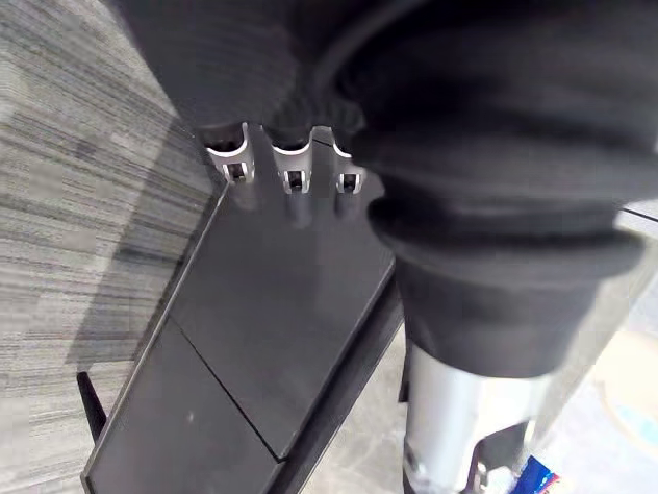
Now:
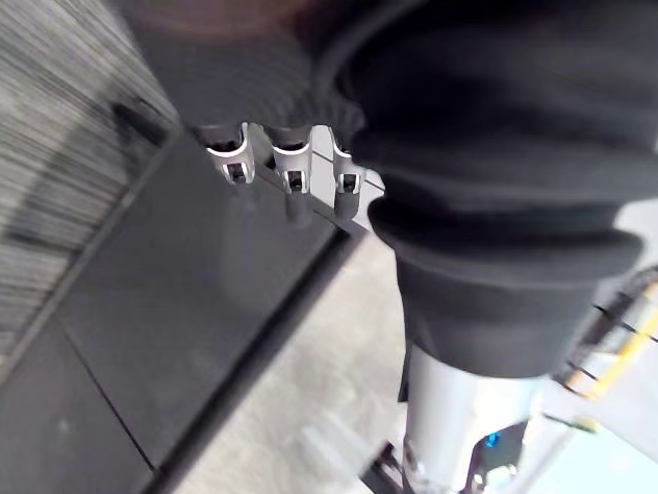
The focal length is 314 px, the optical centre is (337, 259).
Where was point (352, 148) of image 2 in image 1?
on the gripper
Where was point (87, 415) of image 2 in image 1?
[210, 411]
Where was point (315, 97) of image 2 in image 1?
on the gripper
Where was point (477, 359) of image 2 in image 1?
on the gripper
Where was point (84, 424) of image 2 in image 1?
[209, 421]
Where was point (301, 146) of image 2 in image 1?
on the gripper
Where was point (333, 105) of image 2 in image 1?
on the gripper
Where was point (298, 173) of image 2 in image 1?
on the gripper
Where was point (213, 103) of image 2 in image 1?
on the gripper
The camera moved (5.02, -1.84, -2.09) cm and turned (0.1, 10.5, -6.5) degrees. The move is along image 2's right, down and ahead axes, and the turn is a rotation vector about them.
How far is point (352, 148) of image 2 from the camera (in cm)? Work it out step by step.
In image 1: it moves with the camera, so can't triangulate
Depth by eye: about 6.9 cm
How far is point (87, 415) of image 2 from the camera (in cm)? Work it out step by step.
In image 1: (210, 411)
Lens distortion: small
Without the rotation = (210, 411) rotated by (-0.1, -10.5, 6.5) degrees = (118, 407)
Shift in x = 118 - 87 = 31 px
Pixels from centre = 118 - 337 = -219 px
Depth = (focal length * move right - pixels from centre * move ahead) / shift = (314 * 5.02 - (-219) * (-2.09)) / 31 = (1576.28 - 457.71) / 31 = 1118.57 / 31 = 36.1 cm
